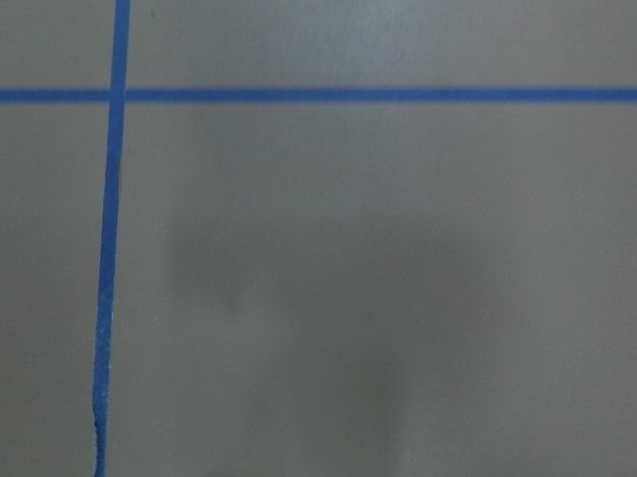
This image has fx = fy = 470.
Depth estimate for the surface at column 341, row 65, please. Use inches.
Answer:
11.9in, roughly.
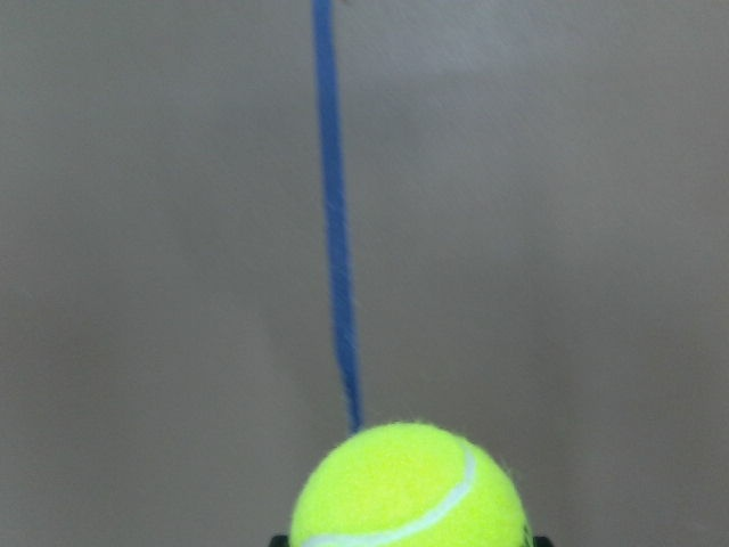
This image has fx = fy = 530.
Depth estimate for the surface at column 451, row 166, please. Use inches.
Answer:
9.2in, roughly.
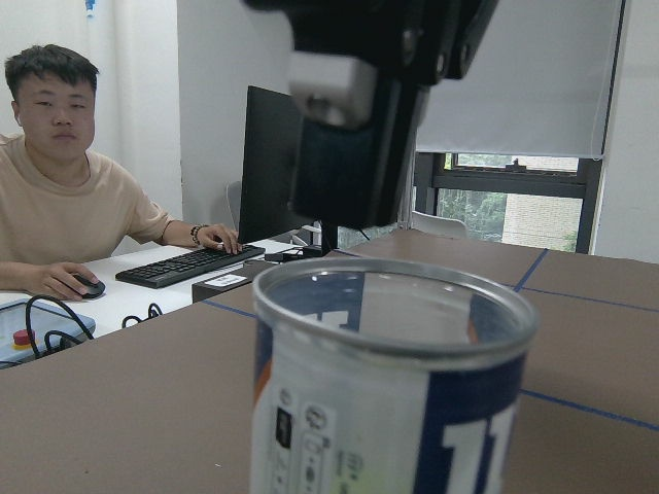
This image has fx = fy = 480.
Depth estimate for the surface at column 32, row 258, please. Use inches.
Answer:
47.3in, roughly.
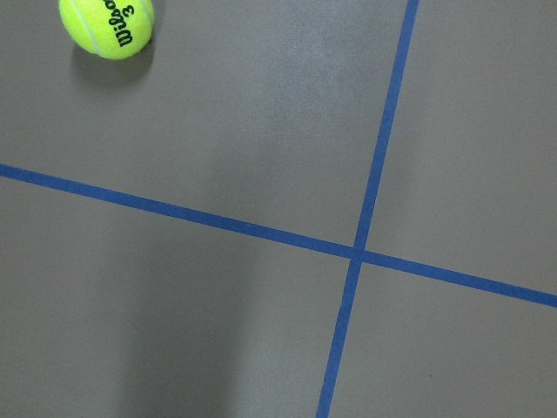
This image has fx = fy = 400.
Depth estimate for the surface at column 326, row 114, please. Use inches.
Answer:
13.9in, roughly.
